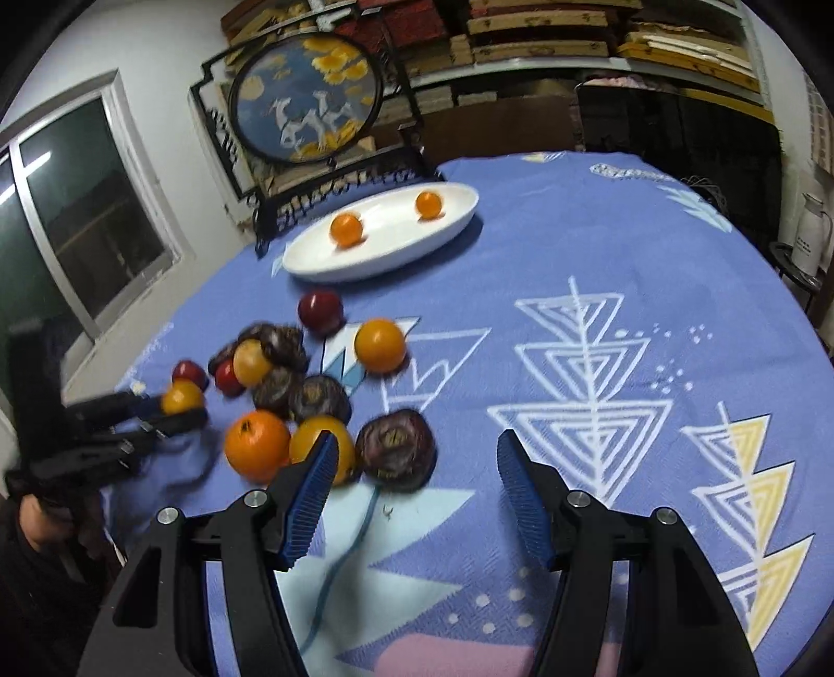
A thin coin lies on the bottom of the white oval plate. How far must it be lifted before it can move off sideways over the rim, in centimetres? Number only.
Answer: 3.4
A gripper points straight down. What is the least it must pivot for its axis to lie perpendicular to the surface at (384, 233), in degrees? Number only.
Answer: 3
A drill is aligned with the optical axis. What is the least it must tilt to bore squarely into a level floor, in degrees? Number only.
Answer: 52
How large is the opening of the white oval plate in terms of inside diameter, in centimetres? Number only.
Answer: 24.6
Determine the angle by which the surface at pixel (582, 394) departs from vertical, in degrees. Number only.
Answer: 90
